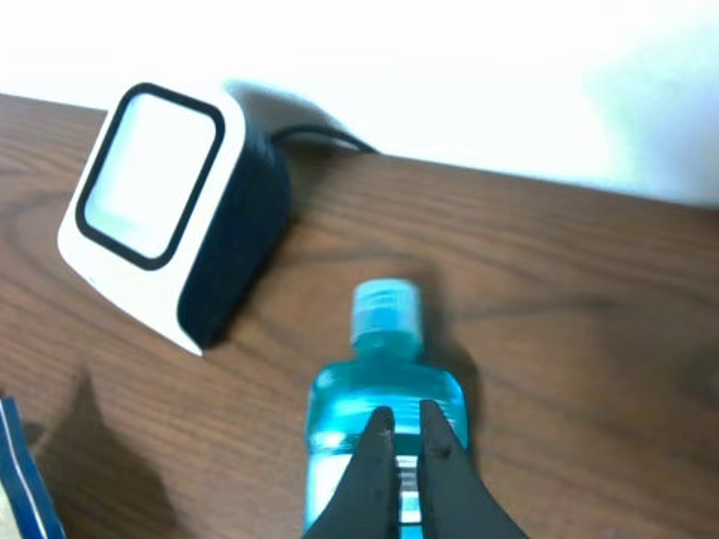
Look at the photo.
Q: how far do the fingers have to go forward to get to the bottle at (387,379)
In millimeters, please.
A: 94 mm.
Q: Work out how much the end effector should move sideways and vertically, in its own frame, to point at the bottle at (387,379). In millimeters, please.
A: 2 mm to the left / 56 mm down.
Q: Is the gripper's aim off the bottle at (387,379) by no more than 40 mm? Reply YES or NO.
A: NO.
